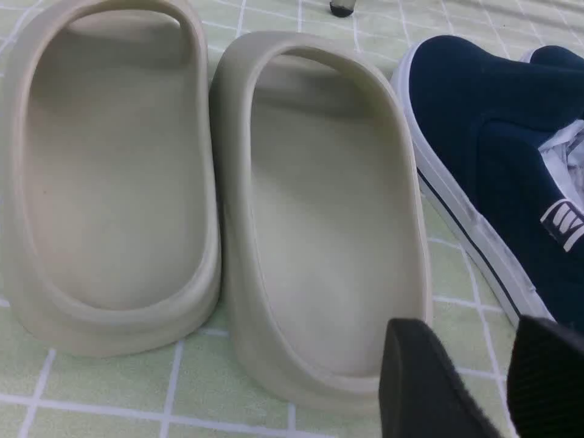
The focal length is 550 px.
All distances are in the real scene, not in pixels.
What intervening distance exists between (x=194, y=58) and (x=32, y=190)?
10.2 centimetres

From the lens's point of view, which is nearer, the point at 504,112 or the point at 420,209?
the point at 420,209

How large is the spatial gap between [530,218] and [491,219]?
26 millimetres

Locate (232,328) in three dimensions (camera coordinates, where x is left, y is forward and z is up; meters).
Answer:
(0.025, 0.223, -0.045)

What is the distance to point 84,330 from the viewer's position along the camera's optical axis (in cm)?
19.5

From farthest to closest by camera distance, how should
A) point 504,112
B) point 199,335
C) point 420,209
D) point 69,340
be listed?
point 504,112 > point 420,209 > point 199,335 > point 69,340

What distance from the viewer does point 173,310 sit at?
202mm

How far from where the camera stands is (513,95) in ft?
0.963

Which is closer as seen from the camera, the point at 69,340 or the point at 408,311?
the point at 69,340

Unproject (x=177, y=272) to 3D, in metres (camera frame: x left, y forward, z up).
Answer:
(0.046, 0.218, -0.022)

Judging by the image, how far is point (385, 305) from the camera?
0.783 feet

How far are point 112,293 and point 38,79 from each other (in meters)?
0.112

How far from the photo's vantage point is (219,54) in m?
0.392

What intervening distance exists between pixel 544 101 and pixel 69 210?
0.233 m

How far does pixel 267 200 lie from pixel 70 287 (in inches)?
4.14

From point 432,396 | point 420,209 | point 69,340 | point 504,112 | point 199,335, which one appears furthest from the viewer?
point 504,112

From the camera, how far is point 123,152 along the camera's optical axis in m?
0.272

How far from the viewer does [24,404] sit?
19.1cm

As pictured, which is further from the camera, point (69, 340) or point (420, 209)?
point (420, 209)

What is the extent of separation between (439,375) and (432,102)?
0.854 feet

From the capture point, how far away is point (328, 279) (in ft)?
0.808

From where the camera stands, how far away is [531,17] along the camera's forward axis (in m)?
0.587

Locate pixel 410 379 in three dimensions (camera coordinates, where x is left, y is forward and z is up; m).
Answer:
(-0.020, 0.093, -0.027)
